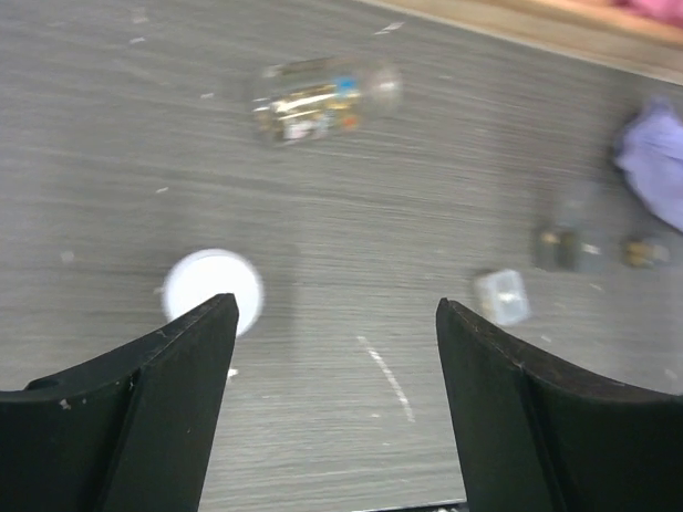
depth of the point at x=313, y=51	32 cm
closer: the point at x=225, y=320 or the point at x=640, y=43	The point at x=225, y=320
distance from camera to the point at x=172, y=387	9 cm
depth of the point at x=154, y=309	28 cm
